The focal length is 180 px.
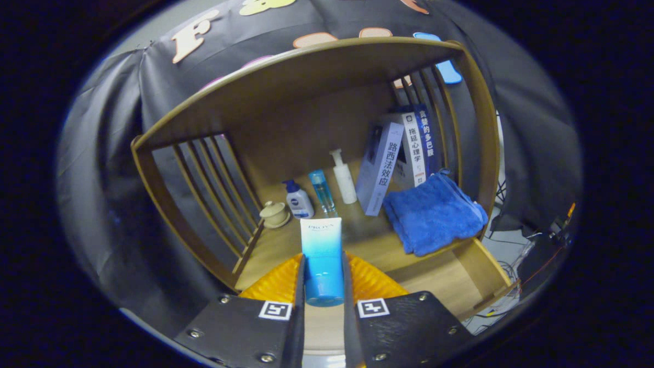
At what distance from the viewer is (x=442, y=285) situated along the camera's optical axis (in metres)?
0.264

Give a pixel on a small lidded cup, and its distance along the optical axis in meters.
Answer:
[274, 213], 0.473 meters

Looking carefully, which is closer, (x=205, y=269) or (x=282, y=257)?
(x=282, y=257)

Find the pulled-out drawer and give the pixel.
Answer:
(463, 278)

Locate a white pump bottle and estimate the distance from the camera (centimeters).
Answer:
(344, 178), 49.6 centimeters

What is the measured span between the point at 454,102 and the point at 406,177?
18.03 inches

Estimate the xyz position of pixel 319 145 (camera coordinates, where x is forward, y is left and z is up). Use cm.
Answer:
(51.1, 2.0, 12.7)

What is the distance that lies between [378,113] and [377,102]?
0.134 feet

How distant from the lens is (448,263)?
31.0 centimetres

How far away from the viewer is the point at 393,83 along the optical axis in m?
0.412

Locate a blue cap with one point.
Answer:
(290, 187)

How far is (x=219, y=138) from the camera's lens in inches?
18.30

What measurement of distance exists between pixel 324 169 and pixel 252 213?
27.1cm

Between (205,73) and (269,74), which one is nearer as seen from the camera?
(269,74)

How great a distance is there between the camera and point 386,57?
0.687 feet

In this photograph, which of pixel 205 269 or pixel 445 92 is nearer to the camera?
pixel 445 92

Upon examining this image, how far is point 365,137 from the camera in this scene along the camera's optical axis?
505 millimetres

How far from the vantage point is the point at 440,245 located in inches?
9.48

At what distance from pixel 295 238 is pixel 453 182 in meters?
0.396

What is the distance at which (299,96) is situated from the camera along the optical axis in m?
0.390

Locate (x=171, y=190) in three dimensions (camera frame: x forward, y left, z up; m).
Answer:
(0.468, 0.560, -0.023)

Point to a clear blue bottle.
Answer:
(322, 191)

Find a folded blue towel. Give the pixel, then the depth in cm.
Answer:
(432, 212), 28.4 cm
